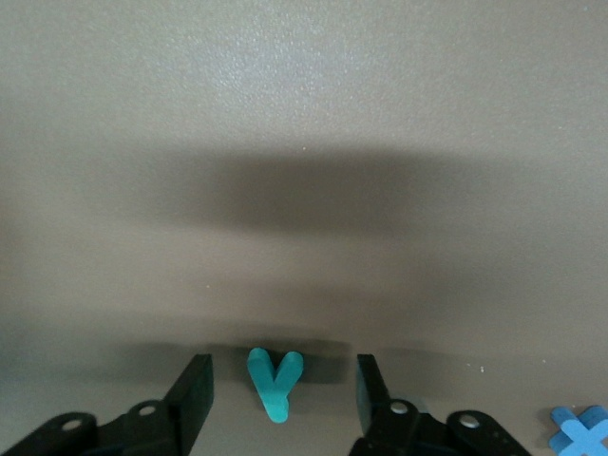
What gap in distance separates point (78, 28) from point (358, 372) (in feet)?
0.528

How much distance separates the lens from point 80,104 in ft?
0.431

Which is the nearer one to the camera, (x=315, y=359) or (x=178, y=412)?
(x=178, y=412)

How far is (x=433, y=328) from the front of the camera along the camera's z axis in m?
0.156

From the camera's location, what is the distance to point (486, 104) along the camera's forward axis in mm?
131

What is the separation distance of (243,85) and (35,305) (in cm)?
12.6

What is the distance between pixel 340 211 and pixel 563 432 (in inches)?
5.77

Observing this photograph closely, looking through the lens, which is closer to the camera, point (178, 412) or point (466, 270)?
point (178, 412)

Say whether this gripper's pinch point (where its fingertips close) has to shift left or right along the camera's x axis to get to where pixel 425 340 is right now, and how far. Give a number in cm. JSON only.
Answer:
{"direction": "right", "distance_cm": 6.1}

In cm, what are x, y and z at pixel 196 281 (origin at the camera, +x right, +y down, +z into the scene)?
(-4.5, 2.0, 15.0)

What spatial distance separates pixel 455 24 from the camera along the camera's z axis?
12.4cm

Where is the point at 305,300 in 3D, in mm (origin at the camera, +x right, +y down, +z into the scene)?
(-1, 28, 153)

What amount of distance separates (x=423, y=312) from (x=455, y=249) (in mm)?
30

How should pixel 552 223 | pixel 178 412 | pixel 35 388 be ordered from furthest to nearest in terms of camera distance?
1. pixel 35 388
2. pixel 552 223
3. pixel 178 412

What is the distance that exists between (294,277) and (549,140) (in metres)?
0.109

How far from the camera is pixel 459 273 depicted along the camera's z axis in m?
0.149

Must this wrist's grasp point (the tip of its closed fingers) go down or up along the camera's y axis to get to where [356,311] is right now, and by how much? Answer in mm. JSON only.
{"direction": "up", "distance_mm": 29}

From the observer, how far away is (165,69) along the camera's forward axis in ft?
0.420

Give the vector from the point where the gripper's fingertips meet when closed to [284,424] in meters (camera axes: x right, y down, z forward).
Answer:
(0.000, 0.027, 0.006)

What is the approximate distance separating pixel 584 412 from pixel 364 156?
0.513 ft

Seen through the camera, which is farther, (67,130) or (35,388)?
(35,388)

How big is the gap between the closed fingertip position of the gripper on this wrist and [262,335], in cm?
2.1

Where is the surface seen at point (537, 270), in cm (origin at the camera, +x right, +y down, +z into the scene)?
(9.3, 1.5, 14.8)

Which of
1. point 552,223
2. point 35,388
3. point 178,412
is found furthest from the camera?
point 35,388

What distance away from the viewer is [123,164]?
137 mm

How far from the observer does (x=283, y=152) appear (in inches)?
5.35

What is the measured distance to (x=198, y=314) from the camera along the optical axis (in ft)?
0.508
